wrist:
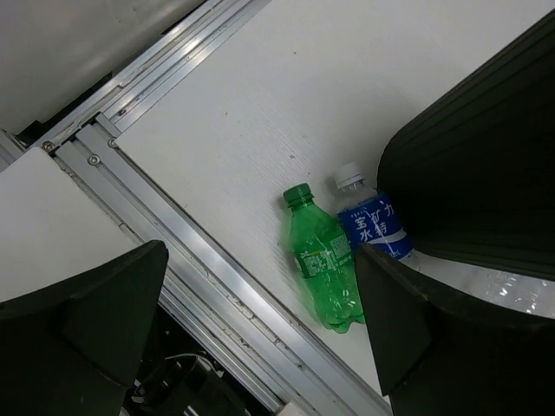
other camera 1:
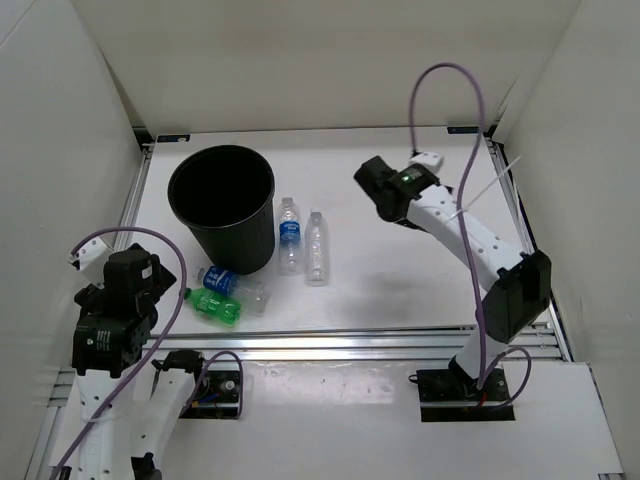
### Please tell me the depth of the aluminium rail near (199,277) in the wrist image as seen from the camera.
Approximately 382 millimeters.

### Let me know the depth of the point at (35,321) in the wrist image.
Approximately 70 millimeters.

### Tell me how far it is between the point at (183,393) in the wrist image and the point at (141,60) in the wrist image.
Approximately 371 millimeters.

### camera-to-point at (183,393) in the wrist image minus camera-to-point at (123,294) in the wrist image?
Approximately 131 millimeters.

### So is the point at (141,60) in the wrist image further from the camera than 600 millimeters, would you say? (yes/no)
No.

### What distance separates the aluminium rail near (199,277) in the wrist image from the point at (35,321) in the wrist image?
Approximately 317 millimeters.

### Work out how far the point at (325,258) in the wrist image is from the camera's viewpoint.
Approximately 341 millimeters.

